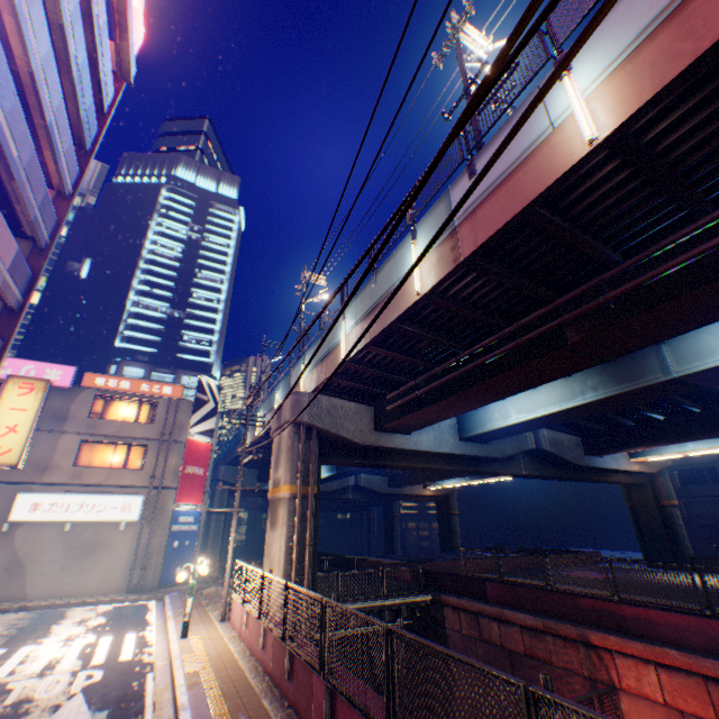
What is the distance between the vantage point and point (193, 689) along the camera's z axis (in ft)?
27.7

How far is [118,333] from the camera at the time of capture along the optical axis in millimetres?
51188

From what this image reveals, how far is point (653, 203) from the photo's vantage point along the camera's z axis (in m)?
7.33

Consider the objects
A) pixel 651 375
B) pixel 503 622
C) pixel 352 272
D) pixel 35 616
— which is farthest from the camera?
pixel 35 616

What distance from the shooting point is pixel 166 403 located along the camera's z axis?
82.7ft

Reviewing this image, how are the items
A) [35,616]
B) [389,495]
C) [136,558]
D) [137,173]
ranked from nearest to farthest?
1. [35,616]
2. [136,558]
3. [389,495]
4. [137,173]

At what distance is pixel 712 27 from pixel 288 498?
16966mm

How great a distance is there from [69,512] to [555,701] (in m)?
26.1

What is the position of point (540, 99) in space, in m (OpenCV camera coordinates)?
(0.79, -1.13, 1.56)

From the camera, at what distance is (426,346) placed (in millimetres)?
13469

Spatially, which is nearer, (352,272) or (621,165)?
(352,272)

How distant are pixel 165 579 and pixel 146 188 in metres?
63.3

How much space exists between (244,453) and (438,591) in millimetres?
12676

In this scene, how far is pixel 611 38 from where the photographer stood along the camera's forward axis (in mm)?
6152

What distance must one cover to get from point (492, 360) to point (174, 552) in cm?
2322

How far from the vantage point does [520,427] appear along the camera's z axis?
18.0 meters

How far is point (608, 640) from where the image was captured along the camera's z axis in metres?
11.6

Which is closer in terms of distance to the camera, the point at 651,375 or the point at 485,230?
the point at 485,230

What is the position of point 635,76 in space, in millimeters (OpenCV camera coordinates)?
(4363, -4470, 5688)

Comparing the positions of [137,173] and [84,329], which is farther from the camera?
[137,173]

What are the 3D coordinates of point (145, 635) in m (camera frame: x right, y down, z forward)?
(-7.93, 10.23, 13.33)

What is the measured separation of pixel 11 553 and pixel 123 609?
7457 mm

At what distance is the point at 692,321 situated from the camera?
8.55 metres
